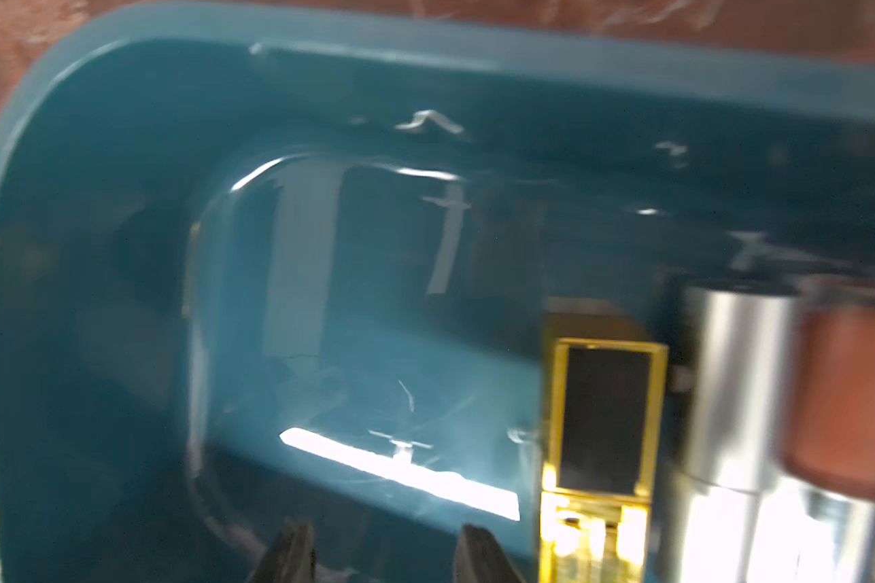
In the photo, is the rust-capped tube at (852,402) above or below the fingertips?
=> Above
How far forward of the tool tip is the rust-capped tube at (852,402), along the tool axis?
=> Approximately 0.016 m
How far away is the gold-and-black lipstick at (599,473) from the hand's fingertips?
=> Approximately 0.056 m
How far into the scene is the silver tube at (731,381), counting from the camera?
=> Approximately 0.103 m
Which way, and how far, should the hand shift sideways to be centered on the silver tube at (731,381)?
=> Right by 0.078 m
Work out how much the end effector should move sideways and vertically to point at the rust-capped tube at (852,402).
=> Right by 0.102 m; up by 0.022 m
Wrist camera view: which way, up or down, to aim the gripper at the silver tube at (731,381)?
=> Up
